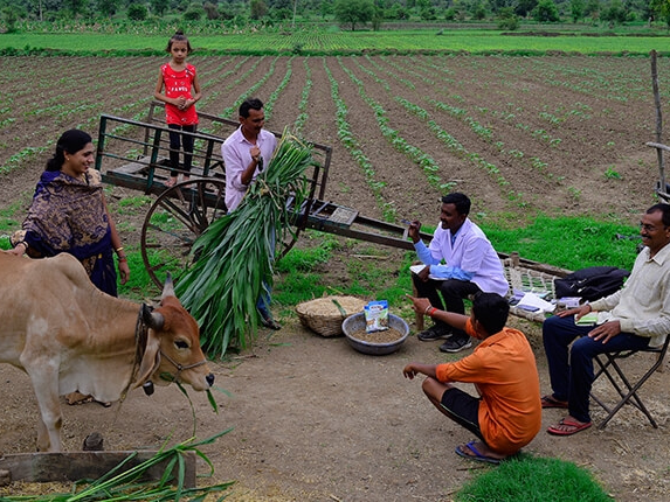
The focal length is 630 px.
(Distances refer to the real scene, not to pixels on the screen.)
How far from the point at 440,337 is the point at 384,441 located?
6.65 feet

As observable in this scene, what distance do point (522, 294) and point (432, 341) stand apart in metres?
1.03

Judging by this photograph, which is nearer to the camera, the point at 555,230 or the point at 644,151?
the point at 555,230

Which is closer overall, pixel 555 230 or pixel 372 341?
pixel 372 341

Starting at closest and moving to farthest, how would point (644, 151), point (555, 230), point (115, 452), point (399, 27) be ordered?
point (115, 452) < point (555, 230) < point (644, 151) < point (399, 27)

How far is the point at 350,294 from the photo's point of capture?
7.60 m

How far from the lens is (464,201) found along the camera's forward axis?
19.4 ft

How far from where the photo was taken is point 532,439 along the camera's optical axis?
4.61m

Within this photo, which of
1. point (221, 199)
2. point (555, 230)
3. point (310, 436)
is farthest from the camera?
point (555, 230)

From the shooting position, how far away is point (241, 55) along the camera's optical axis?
125 ft

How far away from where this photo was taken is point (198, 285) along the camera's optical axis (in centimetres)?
606

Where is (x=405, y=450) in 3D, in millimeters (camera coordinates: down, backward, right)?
(1478, -4649, 520)

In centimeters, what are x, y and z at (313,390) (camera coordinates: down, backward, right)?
(122, -547, -18)

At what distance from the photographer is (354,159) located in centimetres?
1377

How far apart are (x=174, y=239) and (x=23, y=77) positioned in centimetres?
2187

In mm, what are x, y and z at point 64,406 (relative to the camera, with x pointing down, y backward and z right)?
(1255, -5041, -2173)

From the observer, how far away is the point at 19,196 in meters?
10.7

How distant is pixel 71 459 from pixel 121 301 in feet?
3.36

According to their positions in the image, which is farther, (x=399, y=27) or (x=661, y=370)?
(x=399, y=27)

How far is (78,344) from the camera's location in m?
4.01

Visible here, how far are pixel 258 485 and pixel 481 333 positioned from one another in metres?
1.84

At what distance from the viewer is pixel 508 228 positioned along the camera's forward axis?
9713 millimetres

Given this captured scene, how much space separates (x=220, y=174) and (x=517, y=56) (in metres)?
35.7
